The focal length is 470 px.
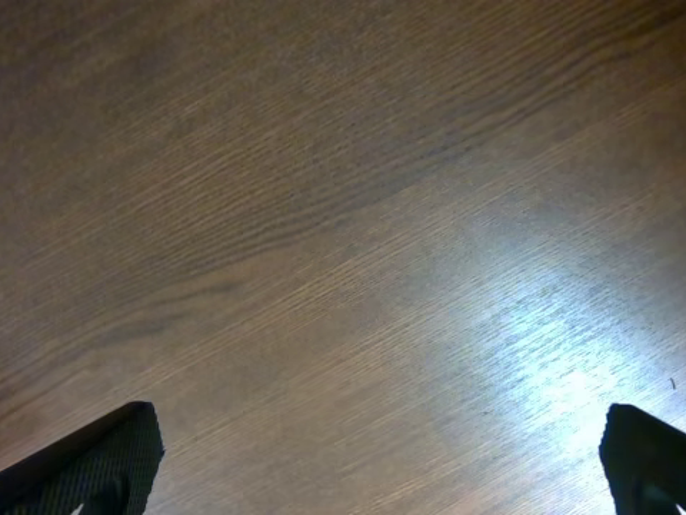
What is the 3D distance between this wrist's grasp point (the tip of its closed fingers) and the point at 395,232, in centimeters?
18.7

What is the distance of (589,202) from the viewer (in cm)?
27.4

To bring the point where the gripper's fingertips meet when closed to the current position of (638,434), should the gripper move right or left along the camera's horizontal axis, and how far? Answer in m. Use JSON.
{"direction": "right", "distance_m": 0.046}

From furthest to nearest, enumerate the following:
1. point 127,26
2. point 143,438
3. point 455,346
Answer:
point 455,346 → point 127,26 → point 143,438

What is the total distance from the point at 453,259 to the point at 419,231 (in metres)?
0.028

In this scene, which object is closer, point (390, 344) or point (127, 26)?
point (127, 26)

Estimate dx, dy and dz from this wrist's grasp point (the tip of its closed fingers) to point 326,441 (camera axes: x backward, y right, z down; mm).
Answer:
(-211, -17, 86)

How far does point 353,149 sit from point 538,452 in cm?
24.3

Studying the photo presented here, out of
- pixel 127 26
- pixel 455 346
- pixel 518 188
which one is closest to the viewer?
pixel 127 26

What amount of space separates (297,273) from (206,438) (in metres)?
0.124

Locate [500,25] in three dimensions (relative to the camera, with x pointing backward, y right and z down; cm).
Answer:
(-24.7, 8.7, -12.8)

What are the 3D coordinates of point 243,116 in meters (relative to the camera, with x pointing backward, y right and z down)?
(-0.254, -0.053, -0.076)

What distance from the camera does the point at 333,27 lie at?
0.803 feet

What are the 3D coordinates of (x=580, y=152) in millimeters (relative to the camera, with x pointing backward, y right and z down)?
(-266, 142, -63)

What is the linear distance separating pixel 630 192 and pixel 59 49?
32.9cm

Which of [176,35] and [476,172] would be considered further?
[476,172]

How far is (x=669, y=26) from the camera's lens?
25.1cm

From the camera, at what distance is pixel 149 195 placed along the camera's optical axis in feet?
0.862

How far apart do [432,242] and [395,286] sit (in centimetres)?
3.5

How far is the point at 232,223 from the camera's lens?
268 millimetres

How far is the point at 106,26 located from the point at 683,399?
42.8cm

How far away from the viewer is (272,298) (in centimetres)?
28.0

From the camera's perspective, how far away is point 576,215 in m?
0.275

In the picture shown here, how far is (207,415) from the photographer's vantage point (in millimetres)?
297

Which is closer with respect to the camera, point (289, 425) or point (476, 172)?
point (476, 172)

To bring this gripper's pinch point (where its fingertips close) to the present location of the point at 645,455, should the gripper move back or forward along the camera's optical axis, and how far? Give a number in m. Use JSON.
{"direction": "back", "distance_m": 0.018}

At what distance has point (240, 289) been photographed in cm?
27.8
